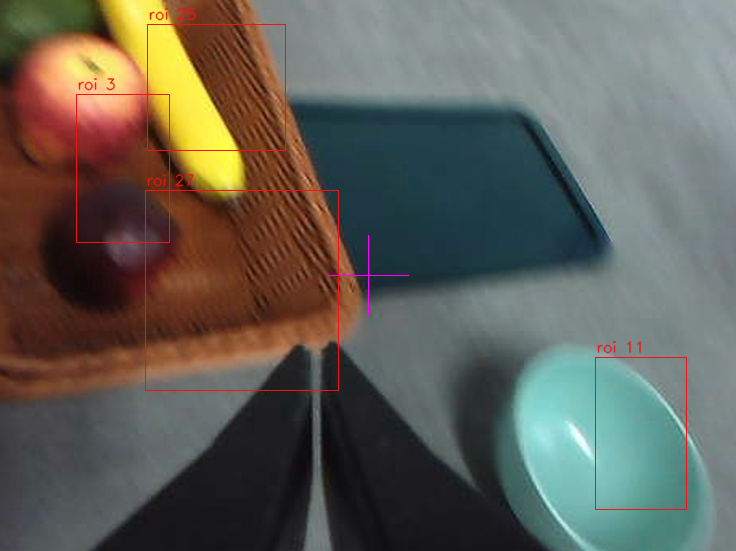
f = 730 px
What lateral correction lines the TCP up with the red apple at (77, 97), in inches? 4.9 inches left
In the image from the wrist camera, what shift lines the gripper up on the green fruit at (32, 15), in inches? 6.3 inches left, then 0.8 inches up
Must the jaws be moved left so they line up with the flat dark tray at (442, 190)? no
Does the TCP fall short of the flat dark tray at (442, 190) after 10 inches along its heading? yes
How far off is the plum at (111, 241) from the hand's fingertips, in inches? ~9.3 inches
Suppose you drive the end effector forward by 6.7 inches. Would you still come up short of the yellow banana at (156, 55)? yes
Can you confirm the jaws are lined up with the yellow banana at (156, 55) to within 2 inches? no
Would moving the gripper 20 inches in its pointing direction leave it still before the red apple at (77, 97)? no
